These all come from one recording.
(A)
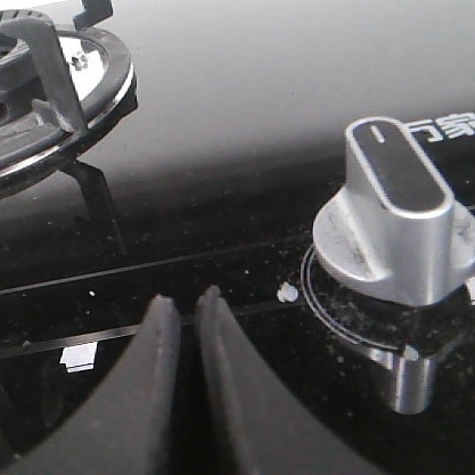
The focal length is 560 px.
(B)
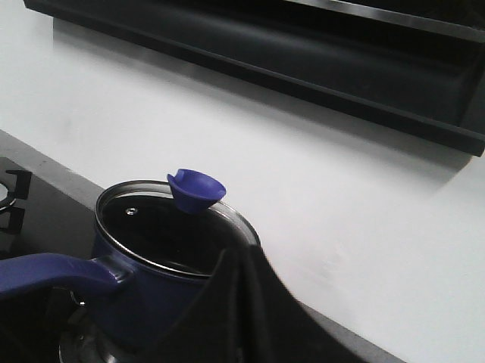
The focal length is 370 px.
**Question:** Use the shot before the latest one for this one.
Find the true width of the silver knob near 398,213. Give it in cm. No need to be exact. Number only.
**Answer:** 4

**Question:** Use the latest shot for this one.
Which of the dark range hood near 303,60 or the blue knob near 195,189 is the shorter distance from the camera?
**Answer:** blue knob

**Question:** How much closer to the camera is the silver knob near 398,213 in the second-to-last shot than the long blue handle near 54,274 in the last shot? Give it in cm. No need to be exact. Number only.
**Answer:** 11

